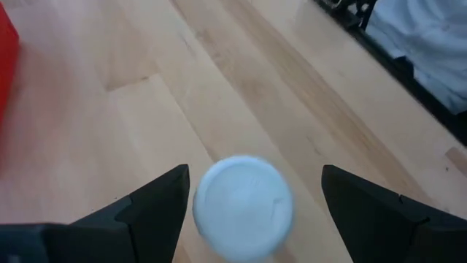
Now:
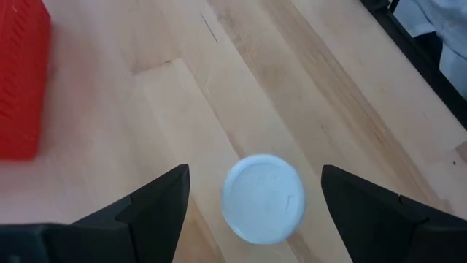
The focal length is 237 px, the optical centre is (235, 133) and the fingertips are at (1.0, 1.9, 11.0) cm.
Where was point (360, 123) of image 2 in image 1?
[346, 130]
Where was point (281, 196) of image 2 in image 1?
[266, 200]
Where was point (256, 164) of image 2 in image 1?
[235, 164]
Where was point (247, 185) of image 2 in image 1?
[226, 187]
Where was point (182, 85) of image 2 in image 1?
[159, 100]
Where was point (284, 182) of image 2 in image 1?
[269, 184]
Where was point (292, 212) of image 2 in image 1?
[281, 218]
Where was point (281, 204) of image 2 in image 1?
[267, 209]
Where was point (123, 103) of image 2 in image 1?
[94, 120]
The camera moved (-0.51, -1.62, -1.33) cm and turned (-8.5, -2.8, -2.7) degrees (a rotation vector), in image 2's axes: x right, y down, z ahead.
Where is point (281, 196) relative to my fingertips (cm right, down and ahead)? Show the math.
In image 1: (266, 200)
Lens distortion: small
With the camera's turn undone = (266, 200) rotated by (8.5, 2.8, 2.7) degrees = (274, 165)
Parallax in y = 165 − 196 = -31 px
Pixels from centre = 165 − 133 = 32 px
Depth = (focal length × move down − pixels from centre × move ahead) ÷ parallax = (237 × (-1.62) − 32 × (-1.33)) ÷ (-31) = (-383.94 − (-42.56)) ÷ (-31) = -341.38 ÷ (-31) = 11.0 cm
Right of the camera = (x − centre x) × depth ÷ focal length = (281 − 235) × 11.0 ÷ 237 = 2.1 cm
Down from the camera = (y − centre y) × depth ÷ focal length = (196 − 133) × 11.0 ÷ 237 = 2.9 cm
Offset = (right, down, depth) − fingertips = (2.1, 2.9, 11.0) − (1.0, 1.9, 11.0) = (1.1, 1.0, 0.0) cm
Between the fingers? yes
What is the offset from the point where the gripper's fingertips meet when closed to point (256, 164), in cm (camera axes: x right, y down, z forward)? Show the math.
In image 1: (235, 164)
Lens distortion: small
With the camera's turn undone = (235, 164) rotated by (8.5, 2.8, 2.7) degrees = (246, 129)
Parallax in y = 129 − 164 = -35 px
Pixels from centre = 129 − 133 = -4 px
Depth = (focal length × move down − pixels from centre × move ahead) ÷ parallax = (237 × (-1.62) − (-4) × (-1.33)) ÷ (-35) = (-383.94 − 5.32) ÷ (-35) = -389.26 ÷ (-35) = 11.1 cm
Right of the camera = (x − centre x) × depth ÷ focal length = (256 − 235) × 11.1 ÷ 237 = 1.0 cm
Down from the camera = (y − centre y) × depth ÷ focal length = (164 − 133) × 11.1 ÷ 237 = 1.5 cm
Offset = (right, down, depth) − fingertips = (1.0, 1.5, 11.1) − (1.0, 1.9, 11.0) = (0.0, -0.4, 0.1) cm
Between the fingers? yes
